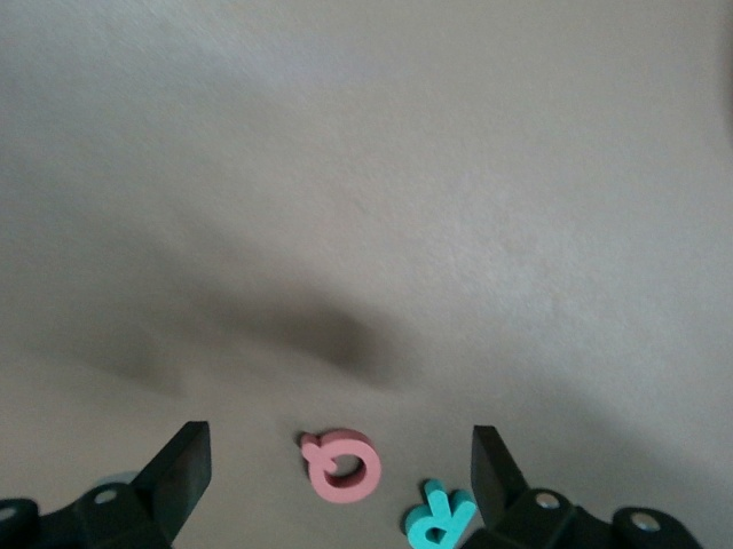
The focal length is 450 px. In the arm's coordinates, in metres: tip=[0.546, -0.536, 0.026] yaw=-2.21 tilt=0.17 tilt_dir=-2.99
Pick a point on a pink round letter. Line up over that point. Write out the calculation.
Pink round letter: at (318, 451)
Where the gripper would land: (337, 404)
Error right in the picture ≈ -0.009 m
Error up in the picture ≈ -0.018 m
Picture right, in the arm's axes = (cos(yaw), sin(yaw)) = (cos(-2.21), sin(-2.21)) = (-0.597, -0.803)
Picture up, in the arm's axes = (-sin(yaw), cos(yaw)) = (0.803, -0.597)
Move = error right × picture right + error up × picture up = -0.009 × (-0.597, -0.803) + (-0.018) × (0.803, -0.597) = (-0.009, 0.018) m
Target = tip + move = (0.546, -0.536) + (-0.009, 0.018) = (0.537, -0.518) m
Distance to move = √((-0.009)² + 0.018²) = 0.02012 m
Lined up to begin with (within 0.02 m)? 0.02012 ≥ 0.02, so no
